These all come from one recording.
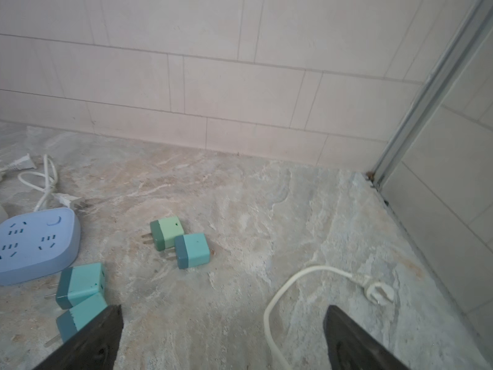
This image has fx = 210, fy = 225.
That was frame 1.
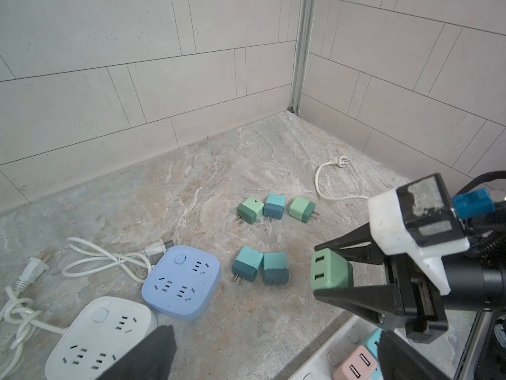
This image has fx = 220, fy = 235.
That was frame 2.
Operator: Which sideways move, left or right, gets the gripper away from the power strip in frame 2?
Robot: right
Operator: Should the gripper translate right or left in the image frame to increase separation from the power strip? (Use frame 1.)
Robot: right
